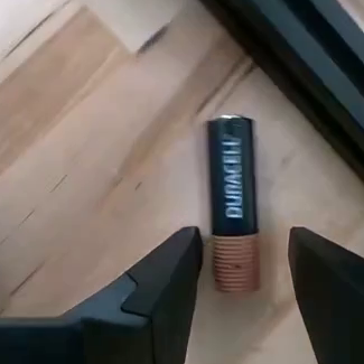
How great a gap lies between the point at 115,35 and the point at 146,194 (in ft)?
0.15

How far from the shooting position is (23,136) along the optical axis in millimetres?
101

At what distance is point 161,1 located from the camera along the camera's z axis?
105mm

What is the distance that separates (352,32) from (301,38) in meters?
0.01

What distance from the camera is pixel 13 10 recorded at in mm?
101

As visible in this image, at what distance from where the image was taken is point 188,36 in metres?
0.11

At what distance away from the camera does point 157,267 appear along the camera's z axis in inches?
3.01

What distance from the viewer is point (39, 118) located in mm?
102

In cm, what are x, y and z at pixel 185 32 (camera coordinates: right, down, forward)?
(0.1, -4.3, 10.6)

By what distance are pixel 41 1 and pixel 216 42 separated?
49 millimetres

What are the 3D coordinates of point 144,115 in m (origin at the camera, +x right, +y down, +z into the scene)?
(-0.011, -0.019, 0.105)

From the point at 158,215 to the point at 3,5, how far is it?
0.231 ft

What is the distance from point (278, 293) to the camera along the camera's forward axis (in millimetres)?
109

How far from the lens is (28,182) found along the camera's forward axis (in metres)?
0.10

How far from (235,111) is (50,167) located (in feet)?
0.18

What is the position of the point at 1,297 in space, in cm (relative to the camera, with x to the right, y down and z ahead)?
(-4.8, 3.1, 10.1)

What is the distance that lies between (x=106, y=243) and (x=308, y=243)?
5.5 centimetres

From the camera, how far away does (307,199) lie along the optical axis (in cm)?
11.0
